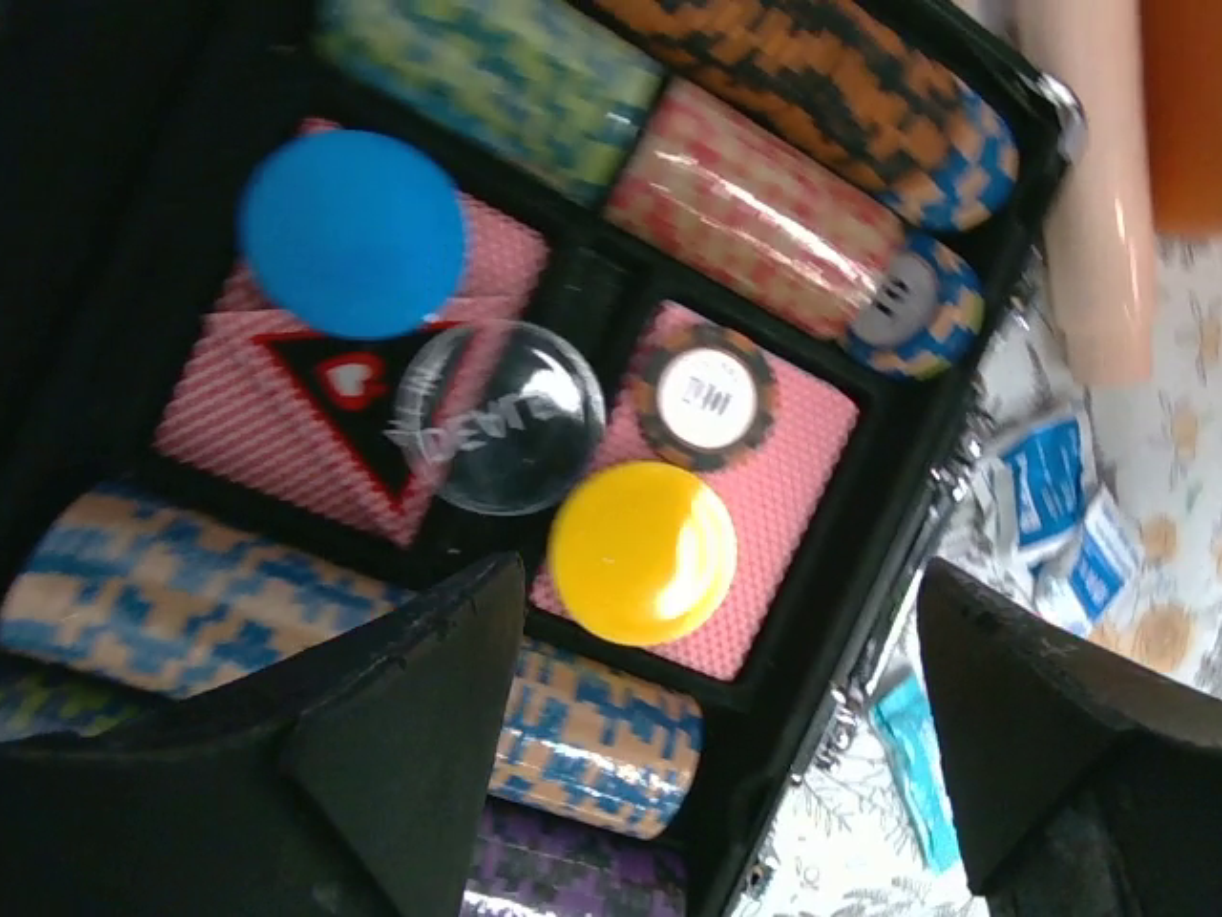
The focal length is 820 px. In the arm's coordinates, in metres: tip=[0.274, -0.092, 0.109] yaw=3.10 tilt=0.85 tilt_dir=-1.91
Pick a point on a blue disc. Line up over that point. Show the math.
Blue disc: pixel (348, 209)
Going straight down, the gripper lands at: (629, 519)
Offset right in the picture ≈ -0.066 m
Offset up in the picture ≈ 0.075 m
Picture right, in the arm's axes = (cos(yaw), sin(yaw)) = (cos(3.10), sin(3.10)) = (-0.999, 0.042)
Picture up, in the arm's axes = (-sin(yaw), cos(yaw)) = (-0.042, -0.999)
Move = offset right × picture right + offset up × picture up = -0.066 × (-0.999, 0.042) + 0.075 × (-0.042, -0.999) = (0.063, -0.078) m
Target = tip + move = (0.274, -0.092) + (0.063, -0.078) = (0.337, -0.170) m
Distance to move = √(0.063² + (-0.078)²) = 0.100 m
Lined up before moving (within 0.02 m)? 0.100 ≥ 0.02, so no
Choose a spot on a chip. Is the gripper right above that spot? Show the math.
Chip: pixel (707, 383)
Going straight down, the gripper lands at: (629, 519)
Offset right in the picture ≈ 0.023 m
Offset up in the picture ≈ 0.036 m
Picture right, in the arm's axes = (cos(yaw), sin(yaw)) = (cos(3.10), sin(3.10)) = (-0.999, 0.042)
Picture up, in the arm's axes = (-sin(yaw), cos(yaw)) = (-0.042, -0.999)
Move = offset right × picture right + offset up × picture up = 0.023 × (-0.999, 0.042) + 0.036 × (-0.042, -0.999) = (-0.024, -0.035) m
Target = tip + move = (0.274, -0.092) + (-0.024, -0.035) = (0.250, -0.127) m
Distance to move = √((-0.024)² + (-0.035)²) = 0.042 m
Lined up (within 0.02 m)? 0.042 ≥ 0.02, so no
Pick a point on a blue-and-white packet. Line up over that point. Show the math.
Blue-and-white packet: pixel (1089, 574)
Going straight down, the gripper lands at: (629, 519)
Offset right in the picture ≈ 0.171 m
Offset up in the picture ≈ -0.029 m
Picture right, in the arm's axes = (cos(yaw), sin(yaw)) = (cos(3.10), sin(3.10)) = (-0.999, 0.042)
Picture up, in the arm's axes = (-sin(yaw), cos(yaw)) = (-0.042, -0.999)
Move = offset right × picture right + offset up × picture up = 0.171 × (-0.999, 0.042) + (-0.029) × (-0.042, -0.999) = (-0.170, 0.036) m
Target = tip + move = (0.274, -0.092) + (-0.170, 0.036) = (0.104, -0.056) m
Distance to move = √((-0.170)² + 0.036²) = 0.174 m
Lined up before moving (within 0.02 m)? 0.174 ≥ 0.02, so no
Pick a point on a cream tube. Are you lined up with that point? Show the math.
Cream tube: pixel (1100, 199)
Going straight down, the gripper lands at: (629, 519)
Offset right in the picture ≈ 0.148 m
Offset up in the picture ≈ 0.094 m
Picture right, in the arm's axes = (cos(yaw), sin(yaw)) = (cos(3.10), sin(3.10)) = (-0.999, 0.042)
Picture up, in the arm's axes = (-sin(yaw), cos(yaw)) = (-0.042, -0.999)
Move = offset right × picture right + offset up × picture up = 0.148 × (-0.999, 0.042) + 0.094 × (-0.042, -0.999) = (-0.152, -0.088) m
Target = tip + move = (0.274, -0.092) + (-0.152, -0.088) = (0.122, -0.180) m
Distance to move = √((-0.152)² + (-0.088)²) = 0.176 m
Lined up (within 0.02 m)? 0.176 ≥ 0.02, so no
